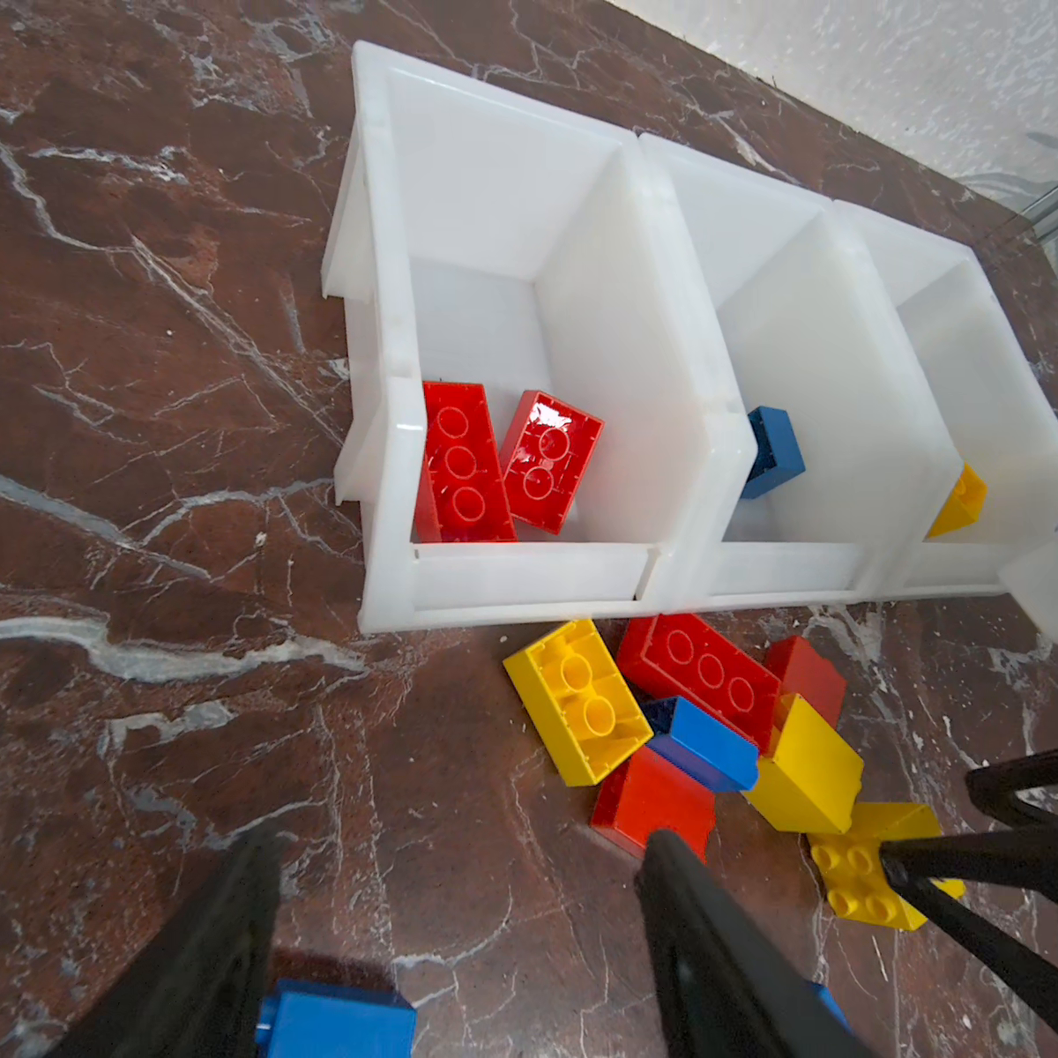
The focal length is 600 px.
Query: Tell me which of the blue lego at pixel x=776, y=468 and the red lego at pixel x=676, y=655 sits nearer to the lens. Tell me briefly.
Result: Going with the red lego.
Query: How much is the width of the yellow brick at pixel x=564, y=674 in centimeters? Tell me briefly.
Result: Close to 3.7 cm.
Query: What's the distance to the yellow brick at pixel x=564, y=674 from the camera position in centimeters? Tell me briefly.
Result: About 22.3 cm from the camera.
